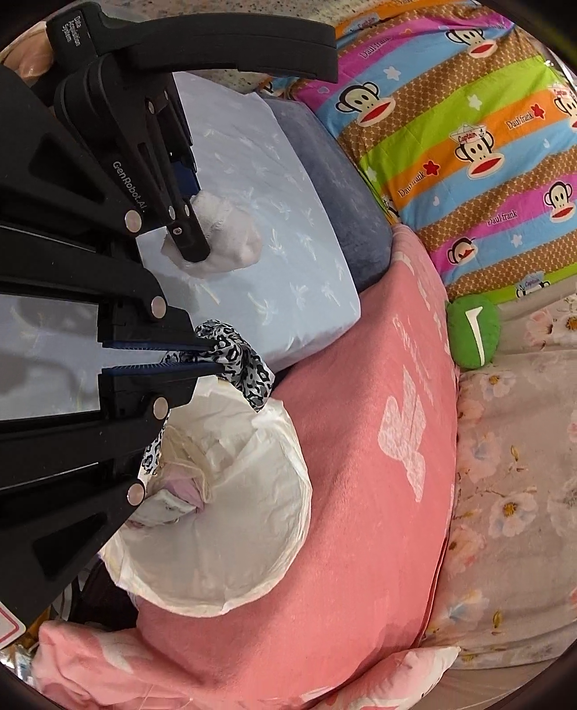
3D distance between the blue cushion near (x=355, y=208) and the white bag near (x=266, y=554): 897 millimeters
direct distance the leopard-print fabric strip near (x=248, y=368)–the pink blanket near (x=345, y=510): 281 millimeters
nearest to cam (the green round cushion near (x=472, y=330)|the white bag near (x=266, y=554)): The white bag
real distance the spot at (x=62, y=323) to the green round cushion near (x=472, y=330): 1360 millimeters
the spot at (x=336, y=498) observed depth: 322 millimeters
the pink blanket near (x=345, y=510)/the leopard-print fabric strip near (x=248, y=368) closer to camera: The leopard-print fabric strip
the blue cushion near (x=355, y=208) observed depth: 756 millimeters
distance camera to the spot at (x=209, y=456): 402 millimeters
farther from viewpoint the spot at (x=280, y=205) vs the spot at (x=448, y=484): The spot at (x=448, y=484)
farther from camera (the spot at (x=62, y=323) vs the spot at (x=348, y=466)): The spot at (x=348, y=466)
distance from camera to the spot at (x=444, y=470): 656 millimeters
